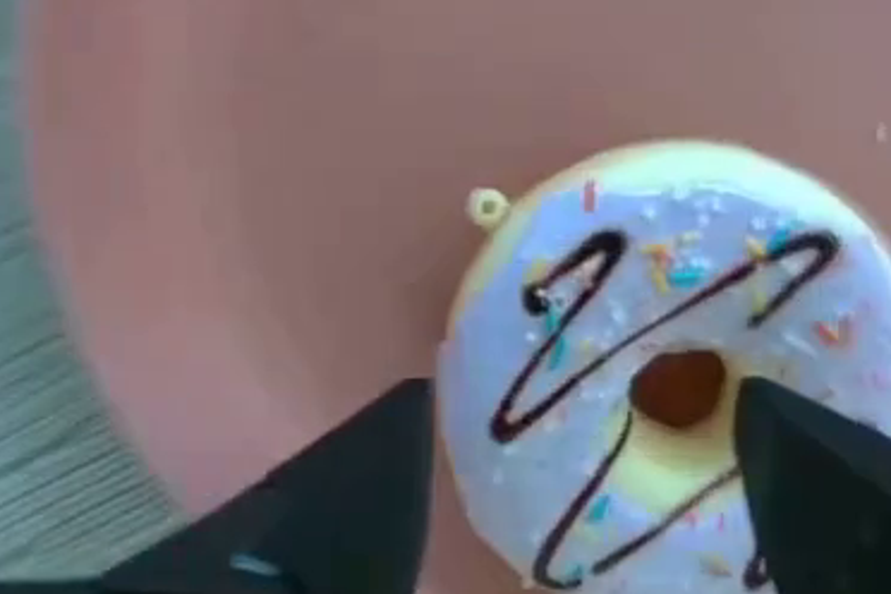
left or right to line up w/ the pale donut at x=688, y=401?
right
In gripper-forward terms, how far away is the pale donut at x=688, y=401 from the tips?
3 centimeters
